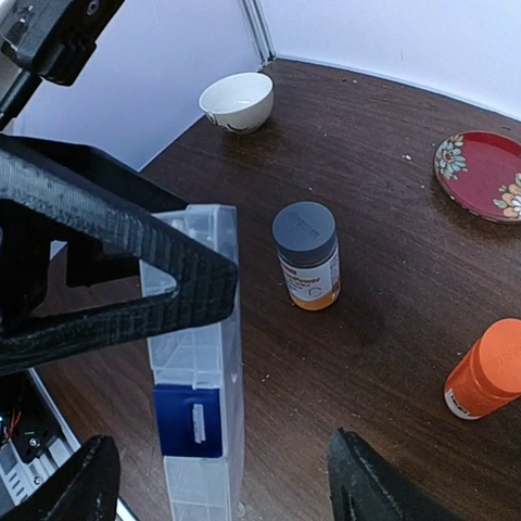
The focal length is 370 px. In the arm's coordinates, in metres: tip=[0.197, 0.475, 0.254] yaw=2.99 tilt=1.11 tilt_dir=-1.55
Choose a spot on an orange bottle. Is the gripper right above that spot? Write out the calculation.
Orange bottle: pixel (502, 366)
Going straight down, the gripper lands at: (236, 459)
Error right in the image ≈ 0.143 m
Error up in the image ≈ 0.040 m
Image right, in the arm's axes = (cos(yaw), sin(yaw)) = (cos(2.99), sin(2.99)) = (-0.989, 0.151)
Image up, in the arm's axes = (-sin(yaw), cos(yaw)) = (-0.151, -0.989)
Move = error right × image right + error up × image up = 0.143 × (-0.989, 0.151) + 0.040 × (-0.151, -0.989) = (-0.147, -0.018) m
Goal = tip + move = (0.197, 0.475) + (-0.147, -0.018) = (0.050, 0.457) m
Distance to move = √((-0.147)² + (-0.018)²) = 0.148 m
Lined up (within 0.02 m)? 0.148 ≥ 0.02, so no
